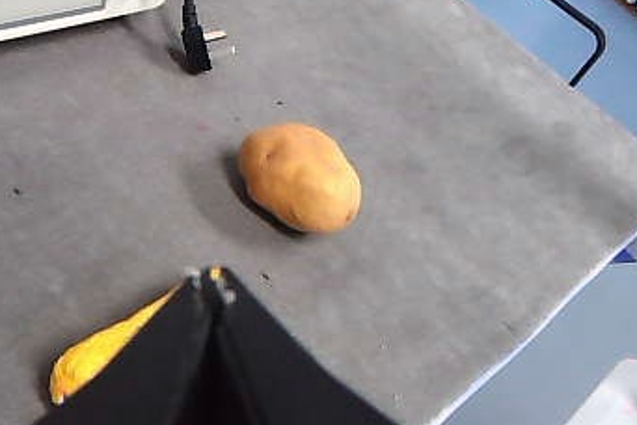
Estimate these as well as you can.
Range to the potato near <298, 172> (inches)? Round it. Around 21 in.
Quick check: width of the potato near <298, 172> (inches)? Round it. Around 3 in.
